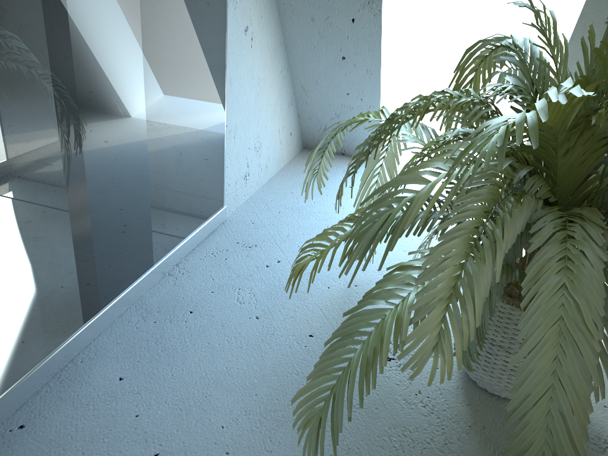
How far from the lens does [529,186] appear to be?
3.18ft

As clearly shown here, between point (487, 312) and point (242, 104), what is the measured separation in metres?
1.26

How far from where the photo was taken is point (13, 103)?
37.6 inches

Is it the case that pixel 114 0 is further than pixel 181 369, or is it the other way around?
pixel 181 369

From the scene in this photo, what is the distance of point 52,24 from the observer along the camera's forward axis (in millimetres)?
1003

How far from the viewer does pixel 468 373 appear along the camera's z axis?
1314 millimetres

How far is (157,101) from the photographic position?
1.41 meters

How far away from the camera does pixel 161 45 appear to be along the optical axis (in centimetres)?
137

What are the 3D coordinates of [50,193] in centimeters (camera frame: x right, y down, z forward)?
(-53, -7, 109)

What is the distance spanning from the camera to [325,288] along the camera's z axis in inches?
64.9

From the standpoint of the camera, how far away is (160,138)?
1455mm

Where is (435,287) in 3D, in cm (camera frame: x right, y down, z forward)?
(21, 9, 84)

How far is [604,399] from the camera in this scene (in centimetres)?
130

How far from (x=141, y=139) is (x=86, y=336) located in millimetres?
516

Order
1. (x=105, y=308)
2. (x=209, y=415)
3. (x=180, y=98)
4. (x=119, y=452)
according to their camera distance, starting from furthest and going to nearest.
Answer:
(x=180, y=98) → (x=105, y=308) → (x=209, y=415) → (x=119, y=452)

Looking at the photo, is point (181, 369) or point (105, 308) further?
point (105, 308)

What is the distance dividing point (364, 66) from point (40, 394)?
5.64 feet

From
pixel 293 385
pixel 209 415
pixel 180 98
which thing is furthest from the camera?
pixel 180 98

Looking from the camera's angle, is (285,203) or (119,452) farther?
(285,203)

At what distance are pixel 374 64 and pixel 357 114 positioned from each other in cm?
35

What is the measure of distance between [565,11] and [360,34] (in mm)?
798

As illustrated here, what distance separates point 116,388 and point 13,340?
0.81ft

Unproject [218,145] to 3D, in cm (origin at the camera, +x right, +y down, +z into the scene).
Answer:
(-30, -29, 183)
